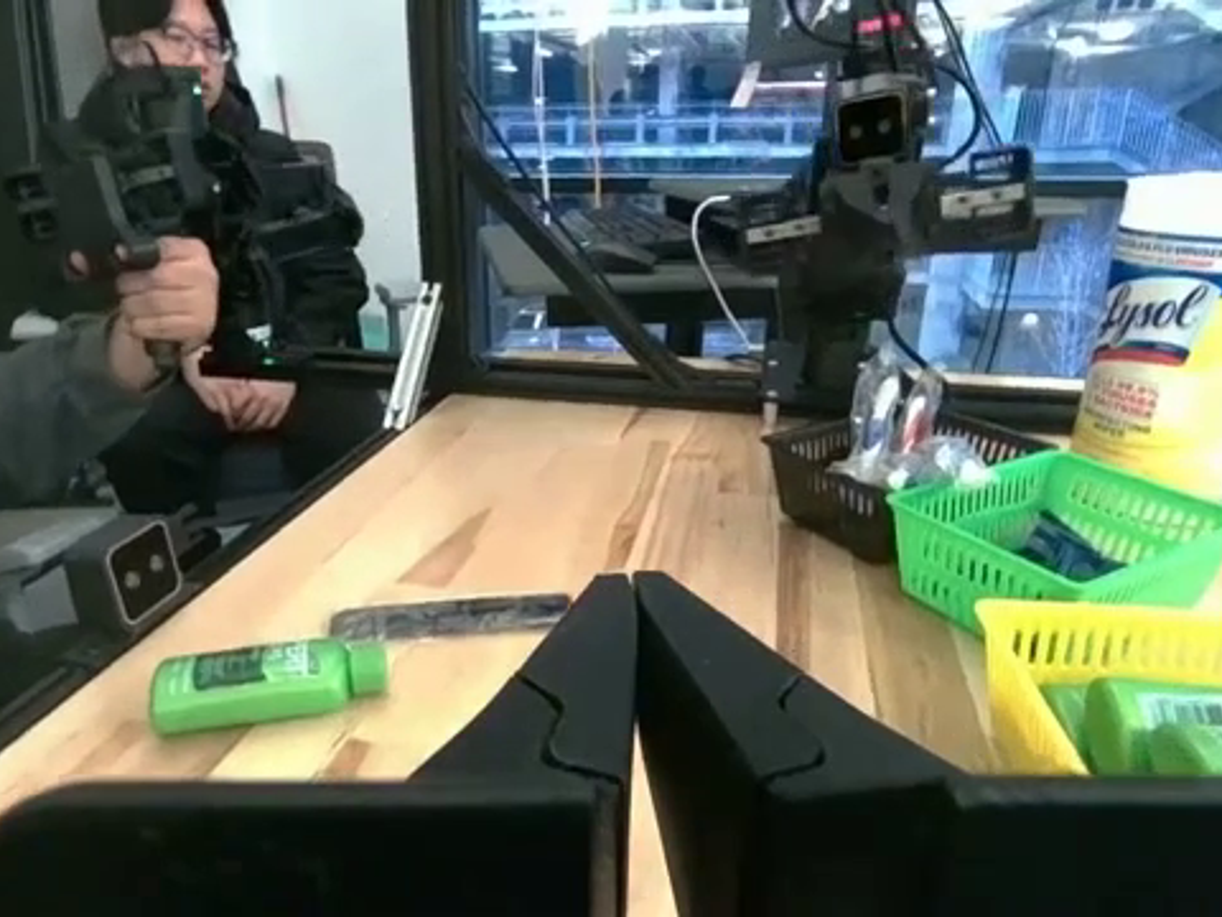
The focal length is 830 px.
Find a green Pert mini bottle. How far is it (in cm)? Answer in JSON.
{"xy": [273, 683], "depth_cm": 36.2}
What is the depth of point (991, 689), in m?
0.345
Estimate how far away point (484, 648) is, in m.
0.427
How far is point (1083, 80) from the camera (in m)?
2.956
